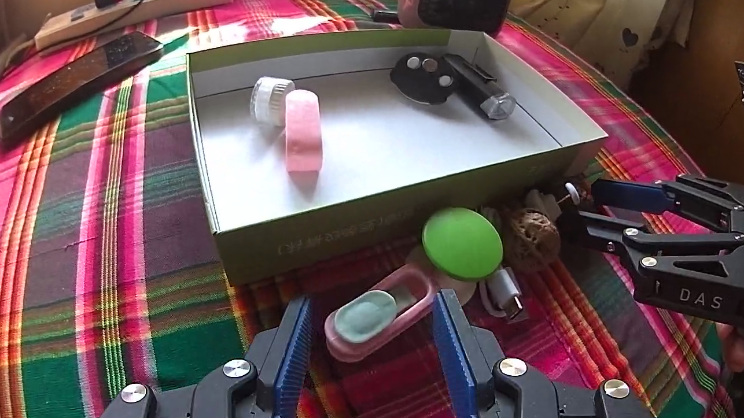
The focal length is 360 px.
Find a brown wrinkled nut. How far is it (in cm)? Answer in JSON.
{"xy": [532, 232], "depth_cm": 14.6}
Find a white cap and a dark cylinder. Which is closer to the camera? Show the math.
White cap: at (272, 99), depth: about 18.0 cm
Dark cylinder: at (480, 88), depth: about 23.5 cm
Depths: 18.0 < 23.5
Closer to the camera: white cap
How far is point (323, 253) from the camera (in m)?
0.14
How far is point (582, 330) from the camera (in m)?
0.14
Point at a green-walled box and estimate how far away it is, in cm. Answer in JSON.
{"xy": [373, 214], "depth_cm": 13.6}
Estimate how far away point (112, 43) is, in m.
0.24
